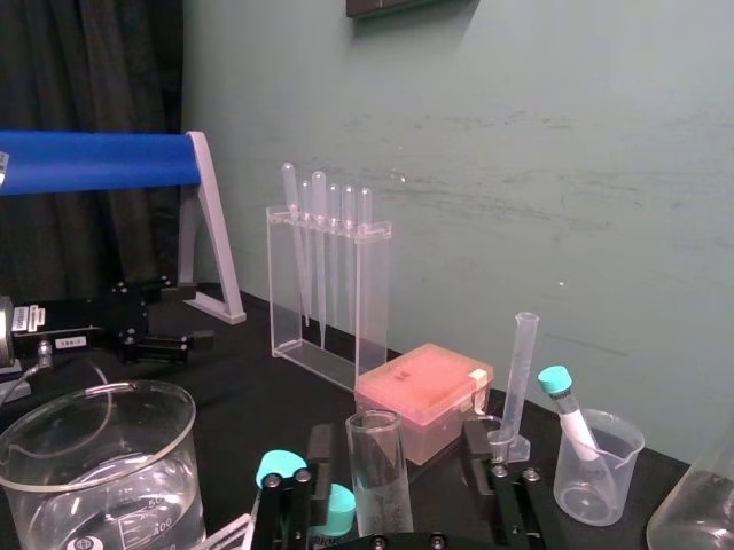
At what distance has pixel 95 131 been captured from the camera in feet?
2.849

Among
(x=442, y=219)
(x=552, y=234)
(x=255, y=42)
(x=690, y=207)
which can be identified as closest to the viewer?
(x=690, y=207)

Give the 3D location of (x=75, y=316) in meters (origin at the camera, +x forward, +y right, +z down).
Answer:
(0.375, -0.248, 0.029)

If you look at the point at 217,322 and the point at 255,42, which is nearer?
the point at 217,322

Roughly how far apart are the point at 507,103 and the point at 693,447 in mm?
562

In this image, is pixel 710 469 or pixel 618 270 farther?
pixel 618 270

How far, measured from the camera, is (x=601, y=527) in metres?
0.329

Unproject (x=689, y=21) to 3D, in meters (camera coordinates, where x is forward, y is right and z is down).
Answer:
(0.527, 0.374, -0.308)

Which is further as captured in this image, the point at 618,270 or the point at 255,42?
the point at 255,42

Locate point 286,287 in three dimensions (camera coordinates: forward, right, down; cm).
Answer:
(56.3, -10.7, 0.6)

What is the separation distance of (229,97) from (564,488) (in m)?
1.180

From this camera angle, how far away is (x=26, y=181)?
486 mm

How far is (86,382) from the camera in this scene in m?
0.510

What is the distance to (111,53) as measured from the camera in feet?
2.651

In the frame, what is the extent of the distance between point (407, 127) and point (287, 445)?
0.617 metres

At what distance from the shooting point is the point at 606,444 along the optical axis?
13.56 inches

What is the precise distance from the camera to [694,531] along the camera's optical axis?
0.927 feet

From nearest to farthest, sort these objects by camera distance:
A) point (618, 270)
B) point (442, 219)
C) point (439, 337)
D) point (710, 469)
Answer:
point (710, 469) → point (618, 270) → point (442, 219) → point (439, 337)

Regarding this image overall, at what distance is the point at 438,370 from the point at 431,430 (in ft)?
0.233

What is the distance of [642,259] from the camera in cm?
61.3

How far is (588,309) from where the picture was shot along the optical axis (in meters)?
0.677

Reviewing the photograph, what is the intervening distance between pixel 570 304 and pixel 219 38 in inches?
41.93

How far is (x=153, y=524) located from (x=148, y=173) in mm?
483
